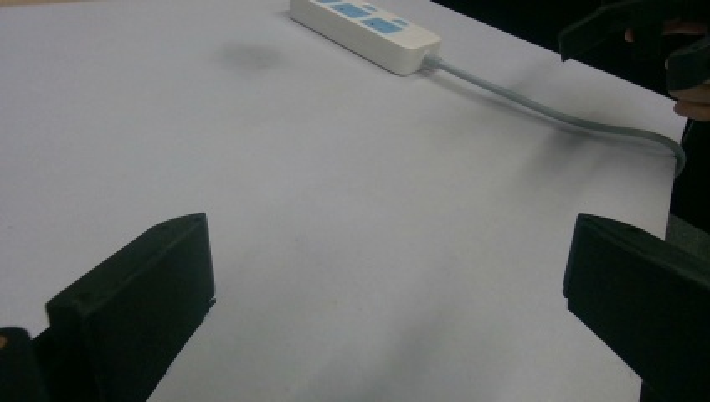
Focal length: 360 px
If you measured from the camera, how much farther would the power strip at pixel 369,30 be than the surface at 586,307? A rough figure will do.
It's 0.27 m farther away.

how far apart the power strip at pixel 369,30 and the surface at 367,312
A rough figure will do.
I'd say 0.28 m.

Need the farther of the surface at 489,129 and the surface at 25,99 from the camera.
I think the surface at 489,129.

Measure the straight-line distance from the surface at 312,205 to the surface at 34,24. A rough figure will do.
Roughly 0.29 m in a straight line.

